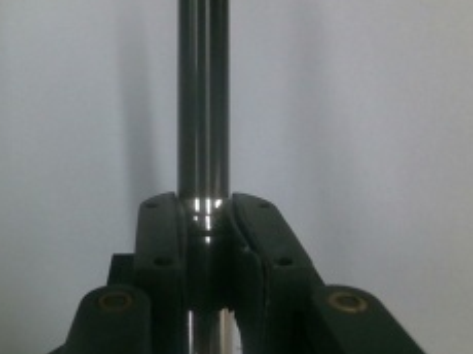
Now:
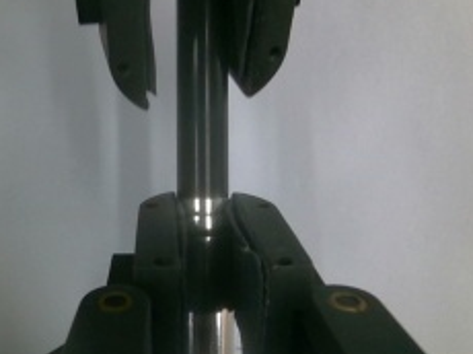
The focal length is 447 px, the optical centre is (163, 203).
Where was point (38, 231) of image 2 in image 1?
[18, 199]
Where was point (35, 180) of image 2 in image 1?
[12, 153]
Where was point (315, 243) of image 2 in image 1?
[278, 180]
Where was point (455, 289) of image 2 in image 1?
[415, 207]
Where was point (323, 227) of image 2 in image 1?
[284, 164]
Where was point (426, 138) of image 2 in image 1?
[371, 73]
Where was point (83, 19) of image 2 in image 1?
moved
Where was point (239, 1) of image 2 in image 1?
moved
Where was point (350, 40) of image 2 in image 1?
out of view
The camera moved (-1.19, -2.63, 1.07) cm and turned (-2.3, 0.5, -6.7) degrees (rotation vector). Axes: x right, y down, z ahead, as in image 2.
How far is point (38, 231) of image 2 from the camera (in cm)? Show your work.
Match in image 1: (18, 199)
Lens distortion: small
Corrected for the turn = (18, 199) rotated by (2.3, -0.5, 6.7) degrees = (16, 164)
Parallax in y = 164 - 231 = -67 px
Pixels from centre = 164 - 203 = -39 px
Depth = (focal length * move down - pixels from centre * move ahead) / parallax = (447 * (-2.63) - (-39) * 1.07) / (-67) = (-1175.61 - (-41.73)) / (-67) = -1133.88 / (-67) = 16.9 cm
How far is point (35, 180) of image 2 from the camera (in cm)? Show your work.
Match in image 1: (12, 153)
Lens distortion: small
Corrected for the turn = (12, 153) rotated by (2.3, -0.5, 6.7) degrees = (15, 117)
Parallax in y = 117 - 180 = -63 px
Pixels from centre = 117 - 203 = -86 px
Depth = (focal length * move down - pixels from centre * move ahead) / parallax = (447 * (-2.63) - (-86) * 1.07) / (-63) = (-1175.61 - (-92.02)) / (-63) = -1083.59 / (-63) = 17.2 cm
